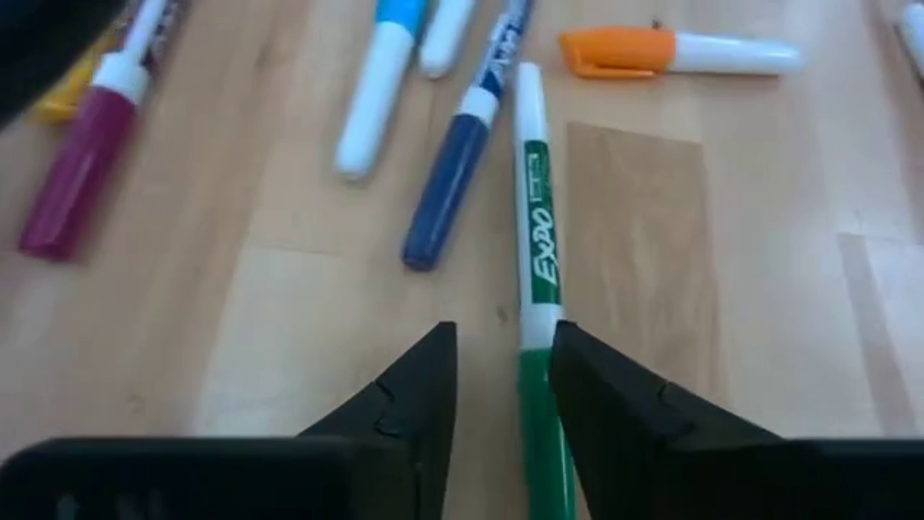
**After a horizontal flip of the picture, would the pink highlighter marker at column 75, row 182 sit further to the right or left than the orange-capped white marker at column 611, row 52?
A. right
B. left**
A

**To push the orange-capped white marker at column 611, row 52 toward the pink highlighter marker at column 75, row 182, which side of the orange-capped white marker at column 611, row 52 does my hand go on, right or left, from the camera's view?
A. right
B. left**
A

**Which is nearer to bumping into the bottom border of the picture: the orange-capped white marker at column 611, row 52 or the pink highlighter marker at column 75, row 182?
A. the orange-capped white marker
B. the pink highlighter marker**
B

